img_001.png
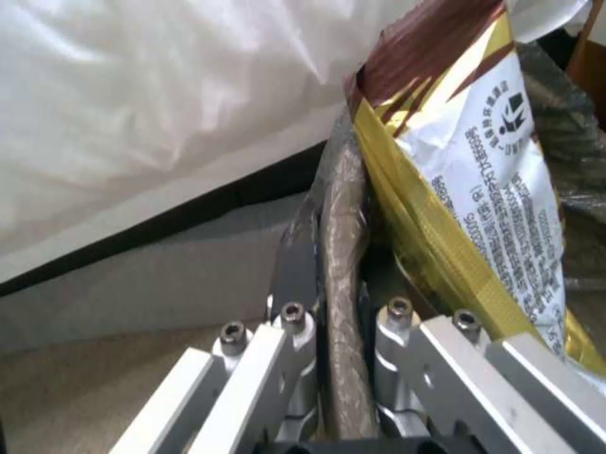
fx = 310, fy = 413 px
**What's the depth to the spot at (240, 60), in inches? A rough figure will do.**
approximately 12 inches

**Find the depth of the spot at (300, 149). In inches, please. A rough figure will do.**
approximately 15 inches

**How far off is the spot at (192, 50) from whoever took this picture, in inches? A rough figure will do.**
approximately 12 inches

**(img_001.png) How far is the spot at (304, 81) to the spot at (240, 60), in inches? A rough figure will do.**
approximately 3 inches

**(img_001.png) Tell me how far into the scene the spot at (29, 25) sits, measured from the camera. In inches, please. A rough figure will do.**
approximately 10 inches

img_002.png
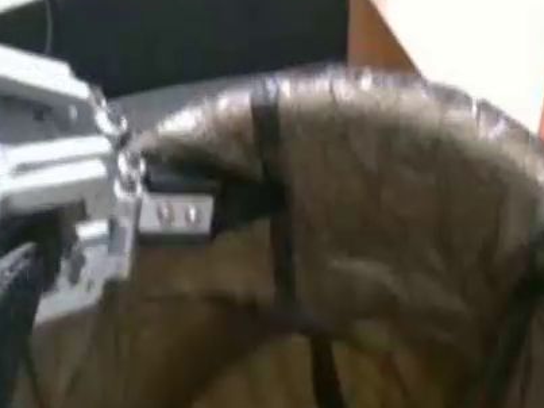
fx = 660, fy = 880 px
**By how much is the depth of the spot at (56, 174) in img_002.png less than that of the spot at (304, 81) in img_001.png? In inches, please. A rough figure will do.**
6 inches

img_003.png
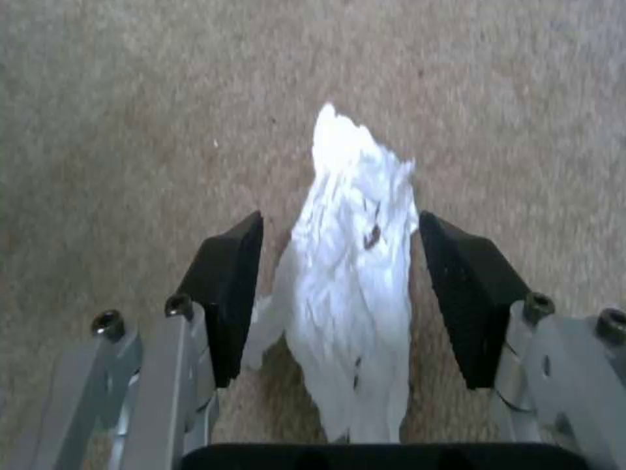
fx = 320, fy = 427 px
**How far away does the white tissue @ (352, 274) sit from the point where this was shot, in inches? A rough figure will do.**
approximately 5 inches

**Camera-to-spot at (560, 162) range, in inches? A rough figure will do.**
approximately 6 inches

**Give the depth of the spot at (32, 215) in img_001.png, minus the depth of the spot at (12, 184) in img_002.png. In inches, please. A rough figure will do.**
5 inches

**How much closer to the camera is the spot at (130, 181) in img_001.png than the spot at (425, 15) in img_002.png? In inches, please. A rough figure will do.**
9 inches

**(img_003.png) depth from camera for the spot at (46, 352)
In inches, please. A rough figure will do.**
approximately 5 inches

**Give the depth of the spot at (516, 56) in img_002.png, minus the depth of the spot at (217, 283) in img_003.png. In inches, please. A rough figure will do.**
13 inches

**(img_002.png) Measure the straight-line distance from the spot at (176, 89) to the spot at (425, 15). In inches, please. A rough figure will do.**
approximately 12 inches

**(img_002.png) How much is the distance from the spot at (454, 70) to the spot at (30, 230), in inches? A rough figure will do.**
approximately 16 inches

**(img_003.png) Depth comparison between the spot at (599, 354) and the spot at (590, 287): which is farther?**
the spot at (590, 287)

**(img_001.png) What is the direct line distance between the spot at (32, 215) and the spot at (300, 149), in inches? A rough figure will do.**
approximately 11 inches

